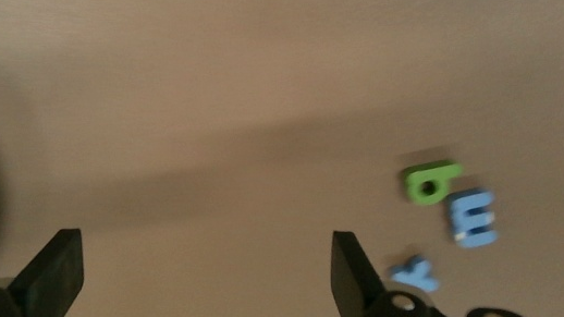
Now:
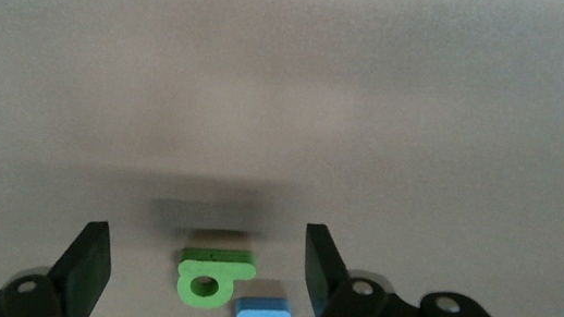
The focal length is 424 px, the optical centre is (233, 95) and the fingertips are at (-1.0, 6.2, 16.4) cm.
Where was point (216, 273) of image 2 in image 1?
[435, 176]
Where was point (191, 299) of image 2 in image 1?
[420, 200]
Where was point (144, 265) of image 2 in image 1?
[374, 189]
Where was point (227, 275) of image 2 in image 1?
[443, 175]
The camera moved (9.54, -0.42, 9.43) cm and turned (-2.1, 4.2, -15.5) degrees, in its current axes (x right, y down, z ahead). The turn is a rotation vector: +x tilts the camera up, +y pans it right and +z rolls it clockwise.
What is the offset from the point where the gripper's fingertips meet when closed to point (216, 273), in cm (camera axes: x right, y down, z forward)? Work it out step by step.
Match in image 1: (435, 176)
Lens distortion: small
Without the rotation = (435, 176) rotated by (2.1, -4.2, 15.5) degrees = (371, 203)
Disparity in x = 371 − 216 = 155 px
Pixels from centre = 371 − 233 = 138 px
Depth = (focal length × move right − pixels from centre × move ahead) ÷ disparity = (424 × 9.54 − 138 × 9.43) ÷ 155 = (4044.96 − 1301.34) ÷ 155 = 2743.62 ÷ 155 = 17.7 cm
Right of the camera = (x − centre x) × depth ÷ focal length = (216 − 233) × 17.7 ÷ 424 = -0.7 cm
Down from the camera = (y − centre y) × depth ÷ focal length = (273 − 95) × 17.7 ÷ 424 = 7.4 cm
From the fingertips = (right, down, depth) − fingertips = (-0.7, 7.4, 17.7) − (-1.0, 6.2, 16.4) = (0.3, 1.2, 1.3) cm
Is that point where the fingertips would close? maybe
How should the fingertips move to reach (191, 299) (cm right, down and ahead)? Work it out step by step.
Match in image 1: (420, 200)
Lens distortion: small
Without the rotation = (420, 200) rotated by (2.1, -4.2, 15.5) degrees = (352, 222)
Disparity in x = 352 − 191 = 161 px
Pixels from centre = 352 − 233 = 119 px
Depth = (focal length × move right − pixels from centre × move ahead) ÷ disparity = (424 × 9.54 − 119 × 9.43) ÷ 161 = (4044.96 − 1122.17) ÷ 161 = 2922.79 ÷ 161 = 18.2 cm
Right of the camera = (x − centre x) × depth ÷ focal length = (191 − 233) × 18.2 ÷ 424 = -1.8 cm
Down from the camera = (y − centre y) × depth ÷ focal length = (299 − 95) × 18.2 ÷ 424 = 8.8 cm
From the fingertips = (right, down, depth) − fingertips = (-1.8, 8.8, 18.2) − (-1.0, 6.2, 16.4) = (-0.8, 2.6, 1.8) cm
Is that point where the fingertips would close? no
